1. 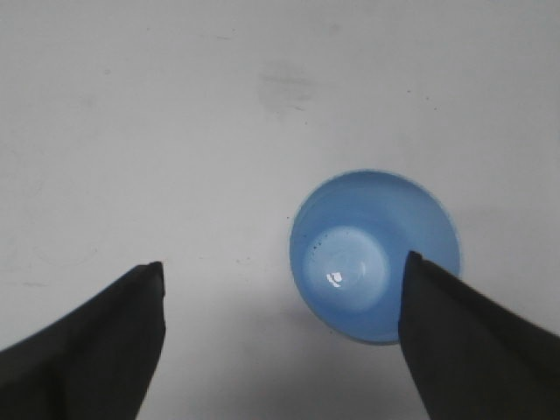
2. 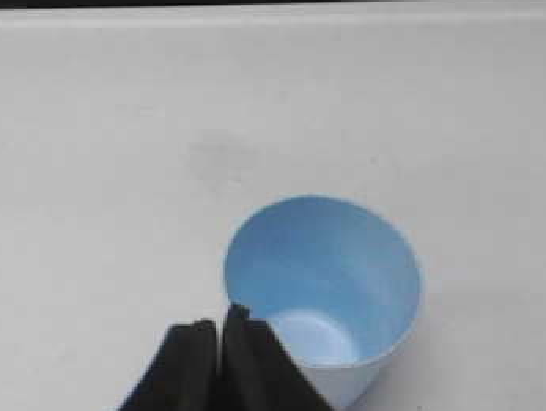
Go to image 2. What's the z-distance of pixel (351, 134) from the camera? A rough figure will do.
The camera is separated from pixel (351, 134) by 444 mm.
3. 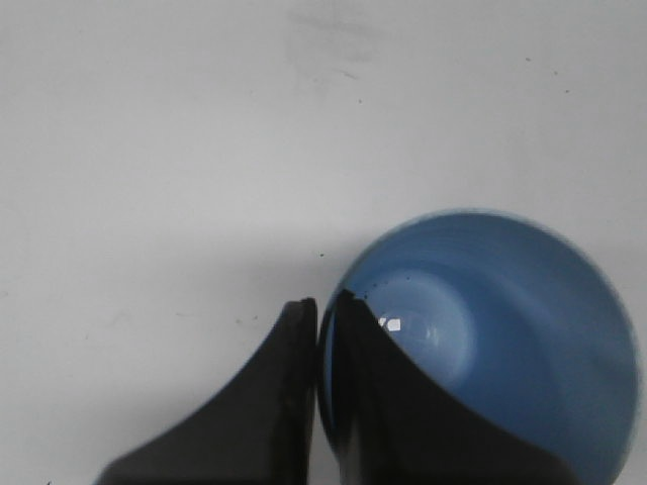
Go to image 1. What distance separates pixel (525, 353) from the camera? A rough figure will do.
Pixel (525, 353) has a depth from the camera of 70 mm.
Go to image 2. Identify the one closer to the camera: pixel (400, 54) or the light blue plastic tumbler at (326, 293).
Looking at pixel (400, 54) and the light blue plastic tumbler at (326, 293), what sits nearer the lens is the light blue plastic tumbler at (326, 293).
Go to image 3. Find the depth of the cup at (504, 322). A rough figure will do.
Relative to the camera, the cup at (504, 322) sits at a depth of 181 mm.
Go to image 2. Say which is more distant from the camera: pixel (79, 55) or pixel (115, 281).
When pixel (79, 55) and pixel (115, 281) are compared by camera distance, the farther is pixel (79, 55).
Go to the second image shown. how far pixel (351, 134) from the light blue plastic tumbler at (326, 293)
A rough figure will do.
A straight line from pixel (351, 134) to the light blue plastic tumbler at (326, 293) would be 117 mm long.
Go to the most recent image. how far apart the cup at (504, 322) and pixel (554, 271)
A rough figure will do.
The estimated distance from pixel (554, 271) to the cup at (504, 322) is 26 mm.
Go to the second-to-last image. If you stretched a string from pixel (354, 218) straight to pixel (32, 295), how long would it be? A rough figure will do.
Straight-line distance, pixel (354, 218) to pixel (32, 295): 165 mm.
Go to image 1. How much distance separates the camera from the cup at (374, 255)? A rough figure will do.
Relative to the camera, the cup at (374, 255) sits at a depth of 266 mm.
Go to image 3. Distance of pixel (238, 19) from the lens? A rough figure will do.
Seen from the camera, pixel (238, 19) lies at a depth of 207 mm.
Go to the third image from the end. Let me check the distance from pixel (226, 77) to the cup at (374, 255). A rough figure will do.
Taking depth into account, pixel (226, 77) and the cup at (374, 255) are 156 mm apart.
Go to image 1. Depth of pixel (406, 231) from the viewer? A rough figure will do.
From the look of it, pixel (406, 231) is 231 mm from the camera.
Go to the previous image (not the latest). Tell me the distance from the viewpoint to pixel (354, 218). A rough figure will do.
Pixel (354, 218) lies at roughly 318 mm from the camera.
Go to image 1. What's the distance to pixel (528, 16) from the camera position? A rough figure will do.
In camera coordinates, pixel (528, 16) has a depth of 314 mm.
